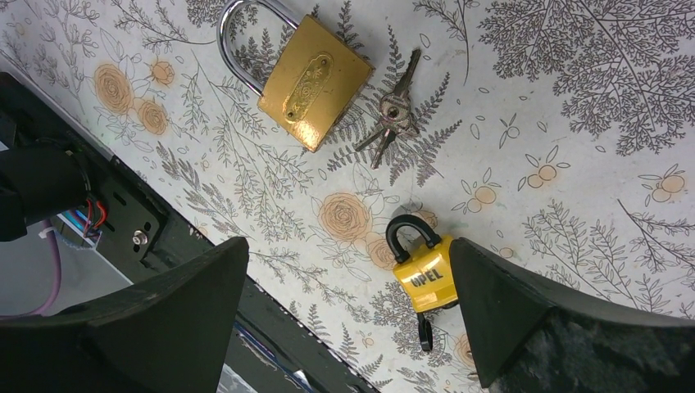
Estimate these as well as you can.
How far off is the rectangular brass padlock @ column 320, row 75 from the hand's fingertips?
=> 0.111 metres
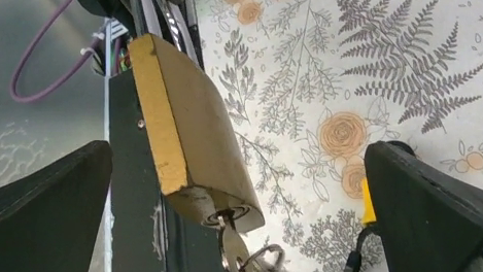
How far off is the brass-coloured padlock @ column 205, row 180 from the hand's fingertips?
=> 0.034 metres
